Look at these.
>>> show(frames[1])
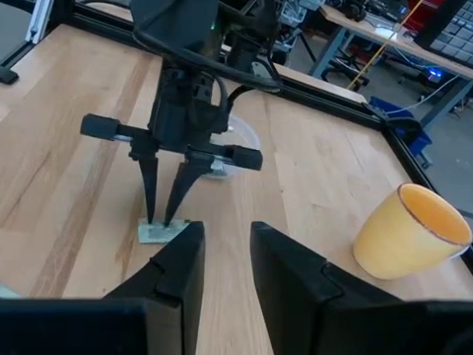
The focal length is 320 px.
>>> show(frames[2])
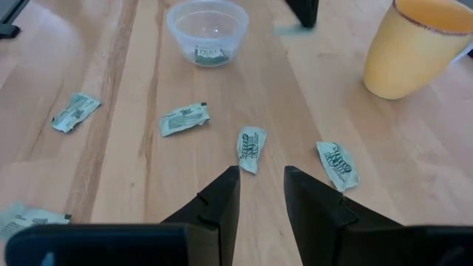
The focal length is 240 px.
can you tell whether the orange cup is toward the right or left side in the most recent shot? Right.
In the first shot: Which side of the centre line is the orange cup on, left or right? Right.
